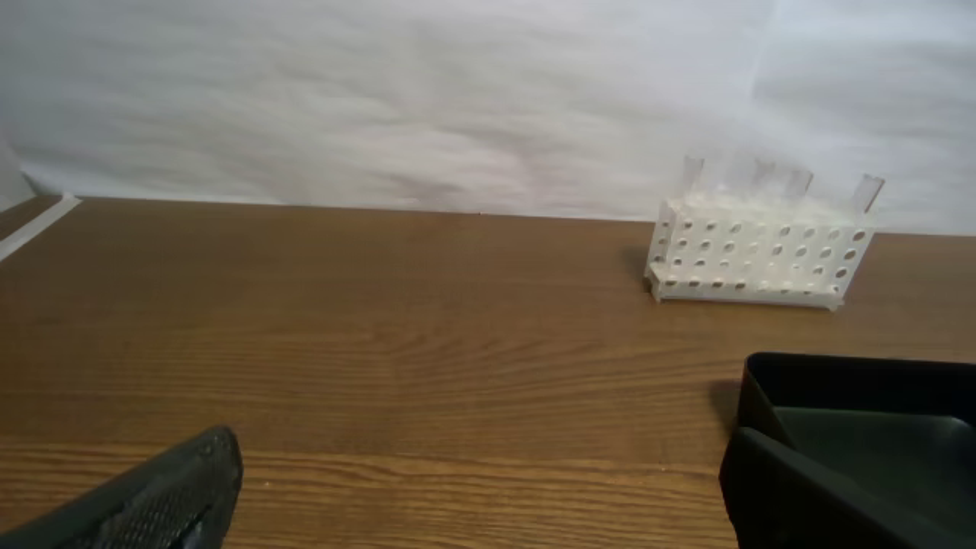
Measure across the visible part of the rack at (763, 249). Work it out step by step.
True size: about 18.2 cm
Edge pixels: (655, 228), (866, 248)
Size in the image = sqrt((866 - 655)^2 + (248 - 228)^2) = 212 px
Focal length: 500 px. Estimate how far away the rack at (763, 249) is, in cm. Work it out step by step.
Distance = focal length * true size / size in the image = 500 * 18.2 / 212 = 42.9 cm
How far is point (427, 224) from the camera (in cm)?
59.8
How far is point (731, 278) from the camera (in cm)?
45.5
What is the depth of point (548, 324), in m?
0.43
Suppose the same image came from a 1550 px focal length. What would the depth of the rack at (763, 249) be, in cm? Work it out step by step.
Distance = focal length * true size / size in the image = 1550 * 18.2 / 212 = 133.1 cm
